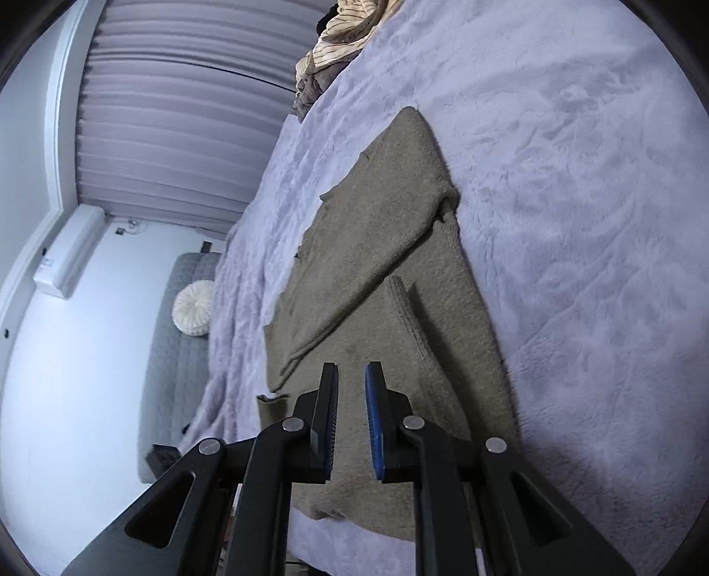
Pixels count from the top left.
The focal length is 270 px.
### Which has more distance from the camera: the round white cushion seen at (194, 310) or the sweater seen at (390, 265)? Reply in plain English.
The round white cushion, I'd say.

### Which has more distance from the camera: pixel (410, 204) or pixel (271, 164)? Reply in plain English.
Pixel (271, 164), I'd say.

### Which has more distance from the camera: pixel (132, 193) or pixel (548, 440)? Reply in plain English.
Pixel (132, 193), I'd say.

### Which has more distance from the camera: pixel (516, 384) or pixel (283, 321)? Reply in plain English.
Pixel (283, 321), I'd say.

### Guess how far pixel (481, 279) is from the lens. Reply in plain English.
13.3 centimetres from the camera.

### If you stretched a string from the round white cushion seen at (194, 310) straight to pixel (548, 440), how long would it be? Reply in plain English.
About 165.7 centimetres, straight-line.

